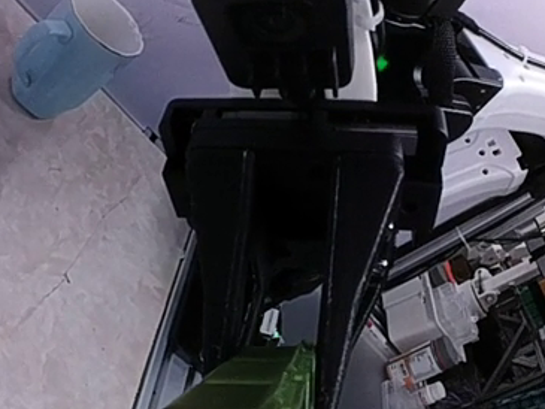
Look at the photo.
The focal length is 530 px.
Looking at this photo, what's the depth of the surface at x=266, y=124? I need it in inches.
Approximately 6.8 inches.

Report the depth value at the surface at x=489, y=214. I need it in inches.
Around 27.4 inches.

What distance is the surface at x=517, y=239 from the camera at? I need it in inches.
Approximately 27.9 inches.

